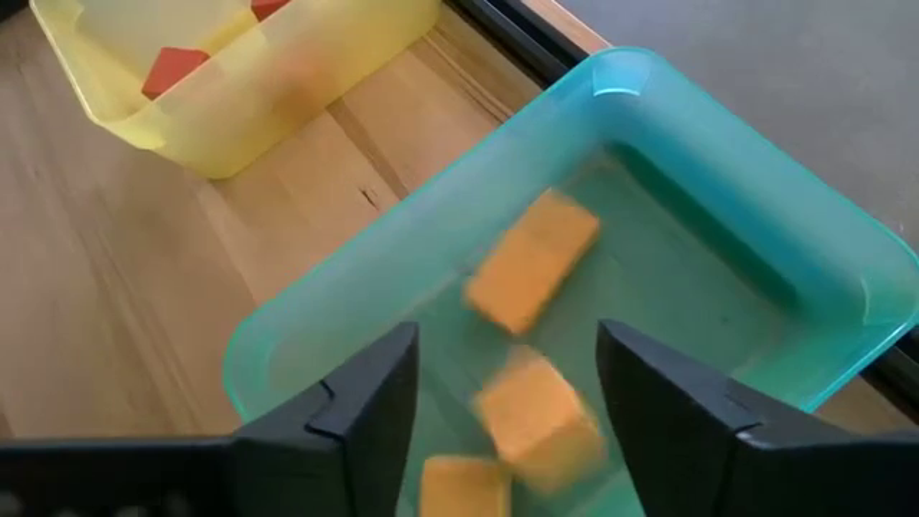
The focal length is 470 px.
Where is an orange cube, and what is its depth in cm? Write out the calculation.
Pixel: (537, 418)
Opposite edges: (498, 454), (578, 395)
Span in pixels = √((578 - 498)² + (454 - 395)²) = 99 px
Real span ≈ 3.4 cm
Distance from the camera = focal length · real span / span in pixels = 470 · 3.4 / 99 = 16.1 cm
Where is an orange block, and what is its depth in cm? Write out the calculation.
Pixel: (521, 273)
Opposite edges: (489, 318), (575, 203)
Span in pixels = √((575 - 489)² + (318 - 203)²) = 144 px
Real span ≈ 6.4 cm
Distance from the camera = focal length · real span / span in pixels = 470 · 6.4 / 144 = 20.9 cm
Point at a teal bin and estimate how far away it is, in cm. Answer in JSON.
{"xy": [741, 264], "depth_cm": 19.6}
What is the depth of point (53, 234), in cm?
27.0
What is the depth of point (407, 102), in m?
0.263
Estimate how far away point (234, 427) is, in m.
0.215
